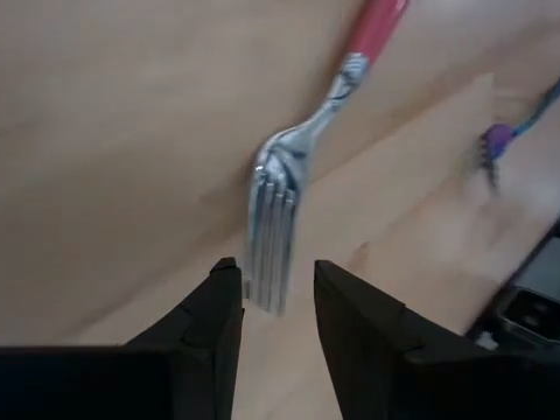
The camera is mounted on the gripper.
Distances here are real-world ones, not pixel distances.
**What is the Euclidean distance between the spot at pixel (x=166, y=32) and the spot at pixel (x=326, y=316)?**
Approximately 8.8 cm.

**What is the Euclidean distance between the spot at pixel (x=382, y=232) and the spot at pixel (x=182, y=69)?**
Approximately 13.4 cm.

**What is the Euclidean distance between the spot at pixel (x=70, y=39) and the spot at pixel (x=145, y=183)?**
Approximately 4.2 cm.

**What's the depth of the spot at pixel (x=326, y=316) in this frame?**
Approximately 9.4 cm.

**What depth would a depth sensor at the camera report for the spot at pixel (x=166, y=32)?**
Approximately 10.3 cm.

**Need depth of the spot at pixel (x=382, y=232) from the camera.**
Approximately 20.1 cm.

